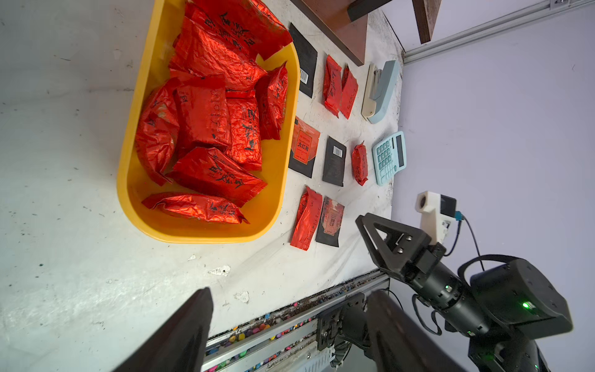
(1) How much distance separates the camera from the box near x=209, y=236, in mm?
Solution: around 201 millimeters
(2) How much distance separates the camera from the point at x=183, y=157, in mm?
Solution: around 203 millimeters
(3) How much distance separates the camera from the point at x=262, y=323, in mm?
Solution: around 357 millimeters
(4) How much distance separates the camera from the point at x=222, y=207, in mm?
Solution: around 214 millimeters
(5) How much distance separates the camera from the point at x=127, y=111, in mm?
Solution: around 203 millimeters
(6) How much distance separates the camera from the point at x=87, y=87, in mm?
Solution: around 183 millimeters
